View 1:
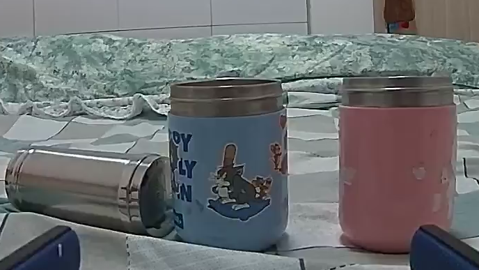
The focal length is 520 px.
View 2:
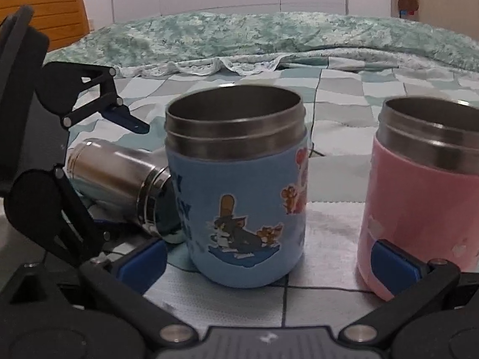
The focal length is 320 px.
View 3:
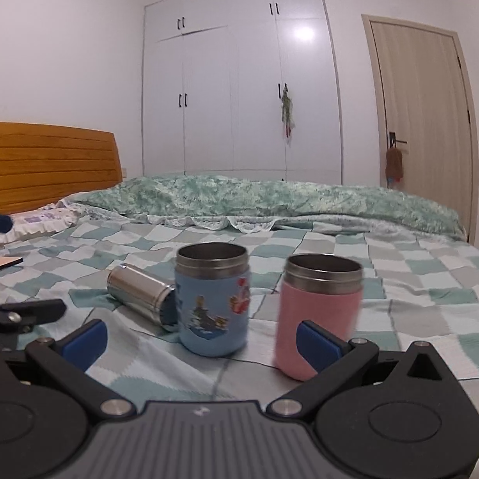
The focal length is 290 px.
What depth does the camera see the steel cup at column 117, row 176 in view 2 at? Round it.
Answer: Approximately 23 cm
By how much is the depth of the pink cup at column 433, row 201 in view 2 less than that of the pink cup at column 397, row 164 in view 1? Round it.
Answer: 19 cm
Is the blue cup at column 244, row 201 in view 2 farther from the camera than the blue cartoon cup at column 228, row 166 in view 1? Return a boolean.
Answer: False
